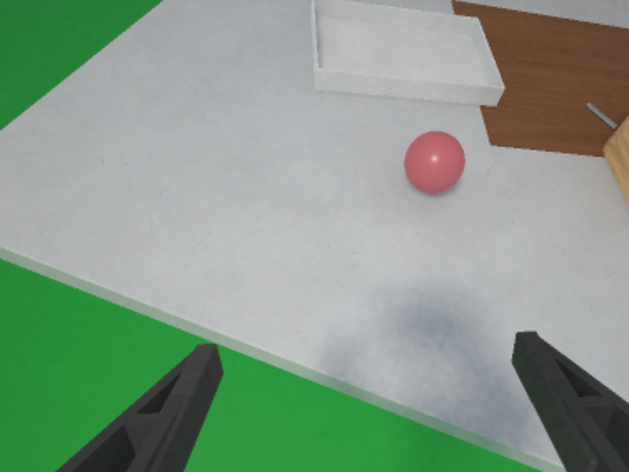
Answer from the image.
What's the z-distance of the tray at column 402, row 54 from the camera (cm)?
About 56.0 centimetres from the camera.

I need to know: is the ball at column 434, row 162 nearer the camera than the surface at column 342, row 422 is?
Yes

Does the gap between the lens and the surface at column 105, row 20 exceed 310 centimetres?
No

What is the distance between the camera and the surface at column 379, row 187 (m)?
It's about 0.431 metres away.

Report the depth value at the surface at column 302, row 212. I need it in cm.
40.4 centimetres from the camera.

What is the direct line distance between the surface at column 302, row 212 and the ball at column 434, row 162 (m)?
That's roughly 0.125 metres.

